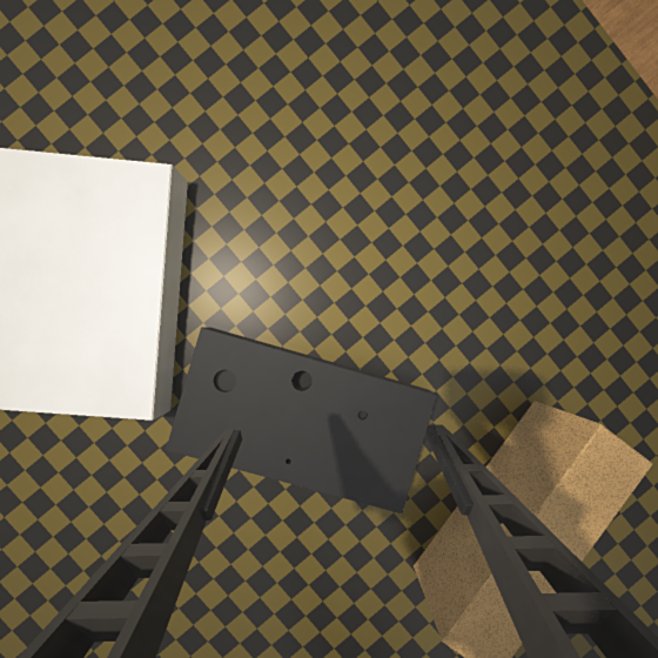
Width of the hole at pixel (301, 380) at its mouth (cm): 1.5
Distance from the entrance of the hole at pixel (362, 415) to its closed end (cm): 0.4
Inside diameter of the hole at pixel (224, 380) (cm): 1.6
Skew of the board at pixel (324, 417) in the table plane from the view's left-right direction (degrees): 16
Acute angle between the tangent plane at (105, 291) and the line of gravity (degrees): 90
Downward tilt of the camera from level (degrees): 88
